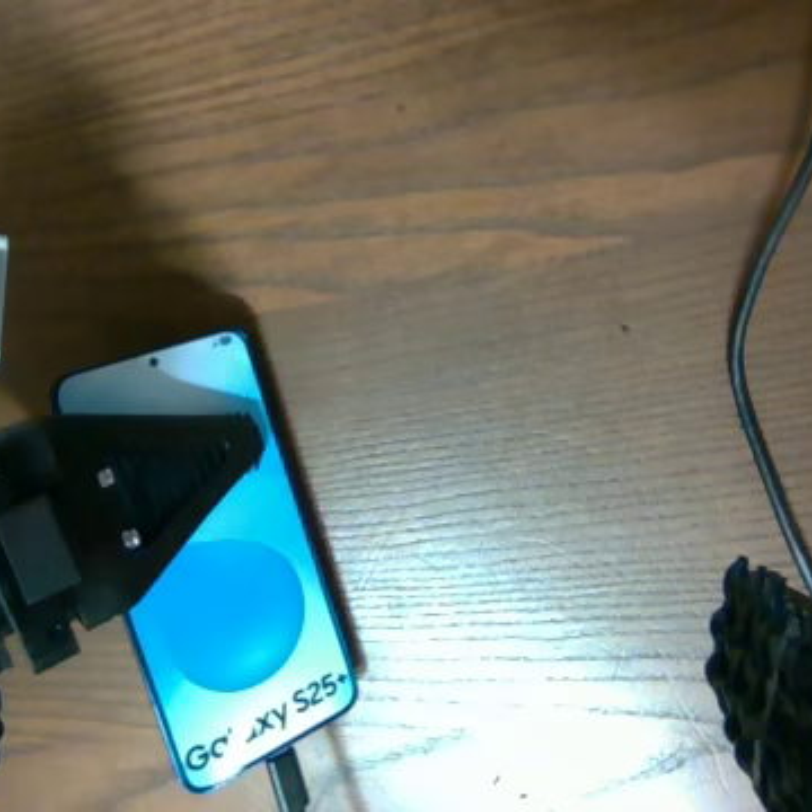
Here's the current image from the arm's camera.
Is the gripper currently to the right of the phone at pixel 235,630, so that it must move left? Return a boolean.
True
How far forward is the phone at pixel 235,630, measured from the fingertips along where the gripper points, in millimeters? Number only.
141
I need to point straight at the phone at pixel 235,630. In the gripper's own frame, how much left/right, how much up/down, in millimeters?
35 left and 119 down
